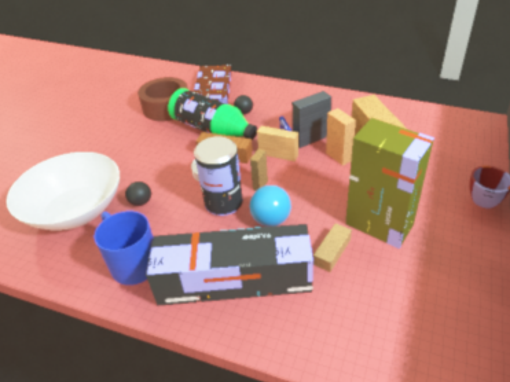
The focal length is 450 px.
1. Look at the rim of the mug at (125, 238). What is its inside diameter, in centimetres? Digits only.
7.1
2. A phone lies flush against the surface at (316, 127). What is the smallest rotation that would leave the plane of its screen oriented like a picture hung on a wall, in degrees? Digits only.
0
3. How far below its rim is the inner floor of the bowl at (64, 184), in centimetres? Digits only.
5.1
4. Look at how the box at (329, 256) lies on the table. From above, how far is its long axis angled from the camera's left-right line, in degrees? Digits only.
56
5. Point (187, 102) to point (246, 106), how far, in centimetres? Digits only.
12.4
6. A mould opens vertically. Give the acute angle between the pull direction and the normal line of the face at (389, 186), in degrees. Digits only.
90
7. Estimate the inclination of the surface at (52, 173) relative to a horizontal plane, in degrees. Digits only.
57
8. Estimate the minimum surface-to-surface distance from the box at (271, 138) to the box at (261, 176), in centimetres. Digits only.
6.7
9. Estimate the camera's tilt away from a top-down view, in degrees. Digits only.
47
